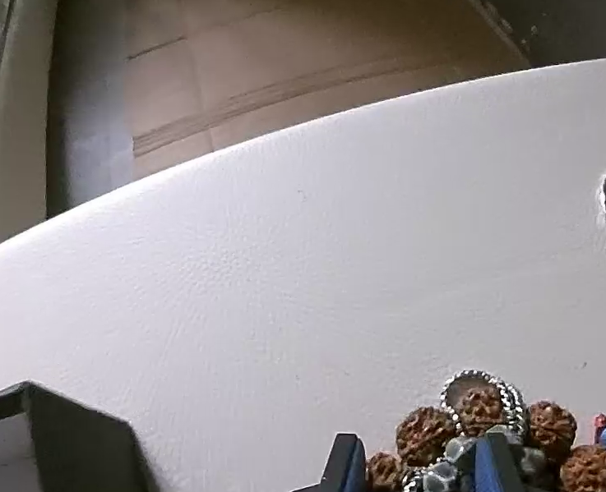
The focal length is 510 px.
(1) distance from camera to the white table at (x=264, y=305) in centimeters? Return JSON.
Solution: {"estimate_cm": 15.9}
(2) Ranking the surface at (x=406, y=172) and the surface at (x=556, y=331) by distance from the camera, which comes out farther? Return JSON.
Solution: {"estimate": "surface at (x=406, y=172)"}
